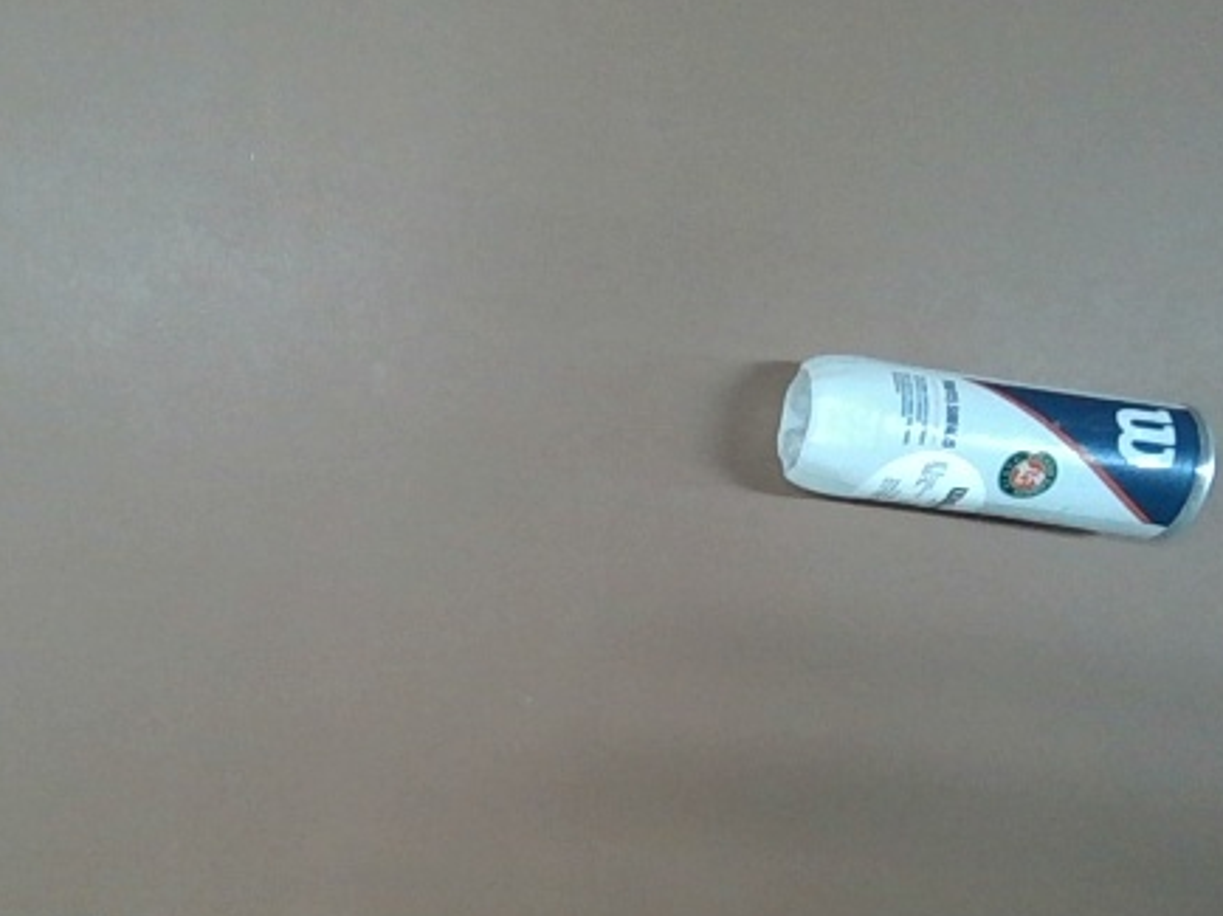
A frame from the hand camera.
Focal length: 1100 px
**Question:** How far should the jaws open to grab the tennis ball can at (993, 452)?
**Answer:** 7.0 cm

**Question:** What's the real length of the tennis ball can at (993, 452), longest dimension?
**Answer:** 22.5 cm

